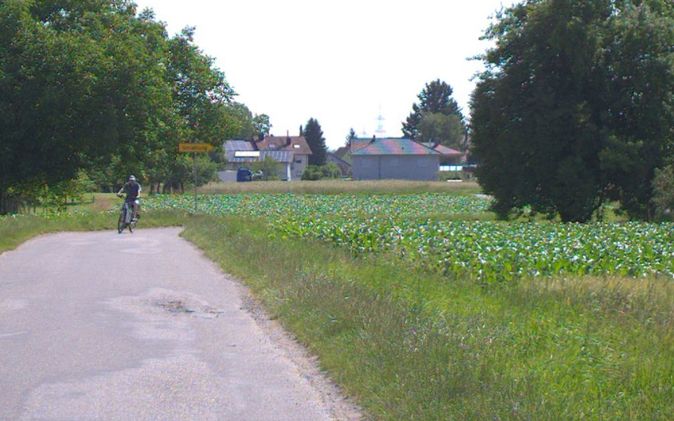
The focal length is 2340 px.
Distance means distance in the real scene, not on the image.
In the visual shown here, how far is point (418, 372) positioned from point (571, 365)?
1162 mm

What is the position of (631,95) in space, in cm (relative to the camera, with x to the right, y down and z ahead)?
(996, -390, 7961)

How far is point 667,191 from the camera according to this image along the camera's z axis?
80.3 meters

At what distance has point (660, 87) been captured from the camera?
79.6 metres

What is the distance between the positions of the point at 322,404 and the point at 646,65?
66.7 metres

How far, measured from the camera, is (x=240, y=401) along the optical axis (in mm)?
14784

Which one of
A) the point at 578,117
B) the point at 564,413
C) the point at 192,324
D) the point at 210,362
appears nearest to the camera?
the point at 564,413

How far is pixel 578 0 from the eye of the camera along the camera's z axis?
7969 cm

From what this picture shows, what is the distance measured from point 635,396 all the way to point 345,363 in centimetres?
465

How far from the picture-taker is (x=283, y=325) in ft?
71.5

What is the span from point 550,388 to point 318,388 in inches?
128

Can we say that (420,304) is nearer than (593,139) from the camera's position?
Yes

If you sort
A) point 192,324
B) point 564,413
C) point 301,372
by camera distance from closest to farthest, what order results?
point 564,413, point 301,372, point 192,324

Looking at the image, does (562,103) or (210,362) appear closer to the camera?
(210,362)

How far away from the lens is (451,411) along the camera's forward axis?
1258cm

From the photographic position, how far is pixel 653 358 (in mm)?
14288

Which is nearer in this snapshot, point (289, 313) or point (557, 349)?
point (557, 349)

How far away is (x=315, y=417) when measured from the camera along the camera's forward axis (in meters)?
13.8

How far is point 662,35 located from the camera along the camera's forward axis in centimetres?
7955

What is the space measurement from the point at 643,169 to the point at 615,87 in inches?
118

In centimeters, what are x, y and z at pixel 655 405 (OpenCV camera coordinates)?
(159, 97, 1178)

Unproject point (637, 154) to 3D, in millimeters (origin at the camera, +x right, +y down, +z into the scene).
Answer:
(9882, -1844, 77315)

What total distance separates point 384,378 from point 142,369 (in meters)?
2.67
